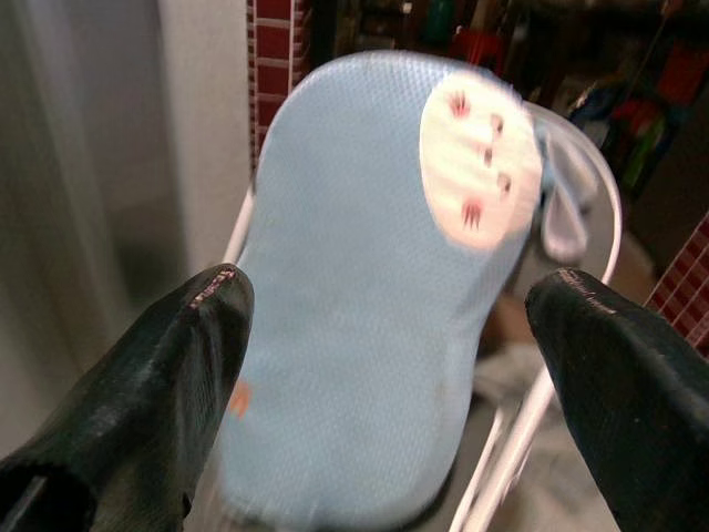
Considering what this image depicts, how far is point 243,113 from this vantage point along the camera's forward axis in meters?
0.695

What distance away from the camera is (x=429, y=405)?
0.402 meters

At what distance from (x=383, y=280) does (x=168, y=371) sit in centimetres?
36.0

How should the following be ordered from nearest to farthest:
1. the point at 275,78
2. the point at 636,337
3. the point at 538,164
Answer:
1. the point at 636,337
2. the point at 538,164
3. the point at 275,78

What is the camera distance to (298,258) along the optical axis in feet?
1.477

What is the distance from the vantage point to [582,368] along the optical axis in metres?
0.081

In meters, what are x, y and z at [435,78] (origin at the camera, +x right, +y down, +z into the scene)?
(0.077, -0.165, 0.412)

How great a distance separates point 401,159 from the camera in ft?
1.368

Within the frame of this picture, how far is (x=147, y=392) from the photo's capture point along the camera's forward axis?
0.060 meters

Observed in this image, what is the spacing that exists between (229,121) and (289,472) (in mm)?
522

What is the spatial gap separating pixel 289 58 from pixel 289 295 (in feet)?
1.186

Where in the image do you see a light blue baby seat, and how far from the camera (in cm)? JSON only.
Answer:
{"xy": [366, 288], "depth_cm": 42.4}

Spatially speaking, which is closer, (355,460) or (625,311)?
(625,311)

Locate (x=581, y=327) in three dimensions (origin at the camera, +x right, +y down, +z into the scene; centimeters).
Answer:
(4.2, 1.3, 8.2)

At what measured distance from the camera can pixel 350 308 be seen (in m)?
0.427

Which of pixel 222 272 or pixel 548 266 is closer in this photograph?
pixel 222 272

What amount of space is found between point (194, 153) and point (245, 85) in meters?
0.146

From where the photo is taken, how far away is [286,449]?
0.413m
